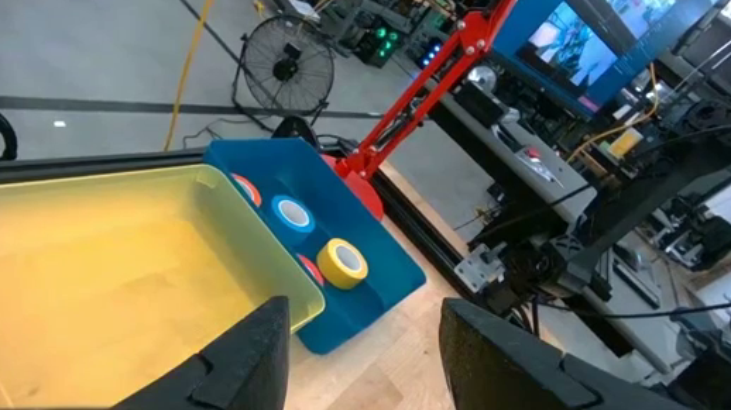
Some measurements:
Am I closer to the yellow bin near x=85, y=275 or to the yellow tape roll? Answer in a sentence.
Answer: When the yellow bin and the yellow tape roll are compared by distance to the fingertips, the closer is the yellow bin.
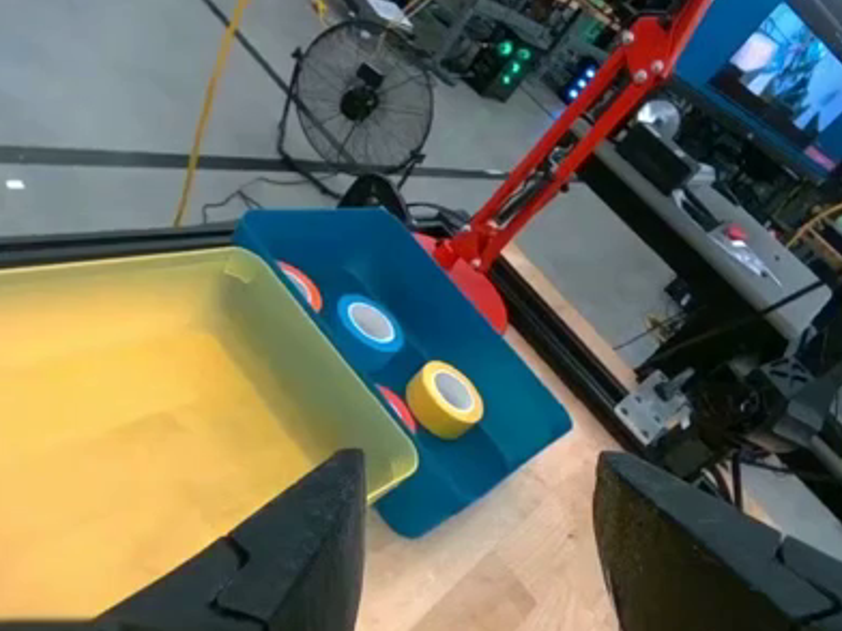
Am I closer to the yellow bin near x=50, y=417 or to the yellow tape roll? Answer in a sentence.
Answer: When the yellow bin and the yellow tape roll are compared by distance to the fingertips, the closer is the yellow bin.
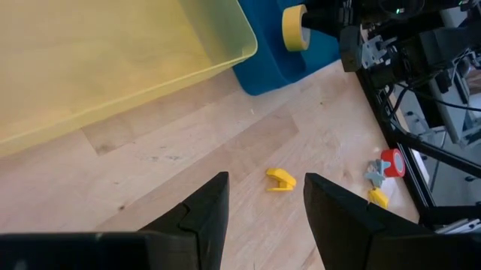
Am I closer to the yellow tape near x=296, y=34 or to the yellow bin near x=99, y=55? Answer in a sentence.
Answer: When the yellow tape near x=296, y=34 and the yellow bin are compared by distance to the fingertips, the closer is the yellow bin.
